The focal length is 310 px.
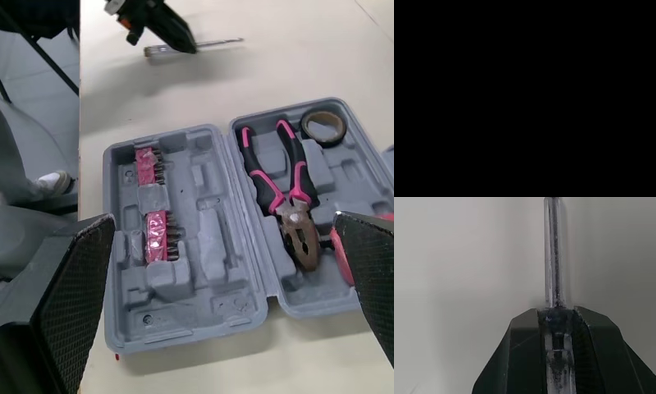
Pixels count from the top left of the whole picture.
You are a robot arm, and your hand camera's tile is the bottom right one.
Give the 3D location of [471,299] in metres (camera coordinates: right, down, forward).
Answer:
(-0.018, 0.001, 0.106)

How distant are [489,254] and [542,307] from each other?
0.026 m

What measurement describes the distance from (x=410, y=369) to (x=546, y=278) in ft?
0.181

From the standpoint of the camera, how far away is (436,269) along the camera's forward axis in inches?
4.22

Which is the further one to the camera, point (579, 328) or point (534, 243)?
point (534, 243)

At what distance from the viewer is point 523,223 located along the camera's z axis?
10.9cm

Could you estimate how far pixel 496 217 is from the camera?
0.110 meters

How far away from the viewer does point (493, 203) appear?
4.34 inches

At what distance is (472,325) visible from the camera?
105 millimetres

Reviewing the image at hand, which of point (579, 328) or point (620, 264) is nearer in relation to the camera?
point (579, 328)

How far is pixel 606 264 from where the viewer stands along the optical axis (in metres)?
0.108

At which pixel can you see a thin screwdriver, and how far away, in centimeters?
[550,225], 10.6 centimeters

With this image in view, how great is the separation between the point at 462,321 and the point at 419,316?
0.59 inches

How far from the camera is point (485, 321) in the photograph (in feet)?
0.344

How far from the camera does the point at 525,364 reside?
0.067 metres

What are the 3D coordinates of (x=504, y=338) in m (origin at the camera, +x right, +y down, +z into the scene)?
(-0.005, 0.011, 0.076)

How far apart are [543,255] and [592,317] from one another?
0.106 ft
